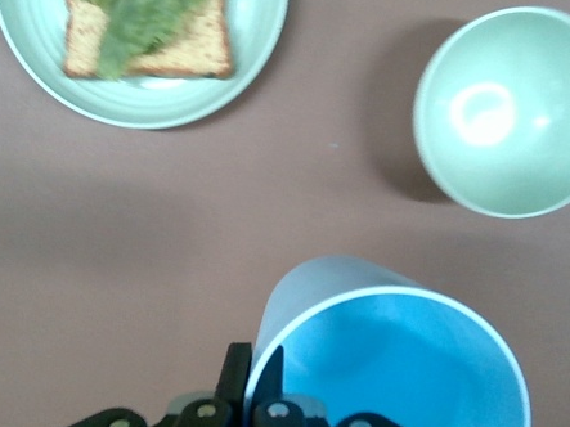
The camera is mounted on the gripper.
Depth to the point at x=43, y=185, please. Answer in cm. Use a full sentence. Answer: From the viewpoint of this photo, the point at x=43, y=185 is 37.5 cm away.
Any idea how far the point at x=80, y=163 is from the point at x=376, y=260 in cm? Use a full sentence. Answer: The segment joining the point at x=80, y=163 and the point at x=376, y=260 has a length of 23.8 cm.
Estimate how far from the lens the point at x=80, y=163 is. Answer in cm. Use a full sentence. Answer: The point at x=80, y=163 lies at roughly 37.3 cm from the camera.
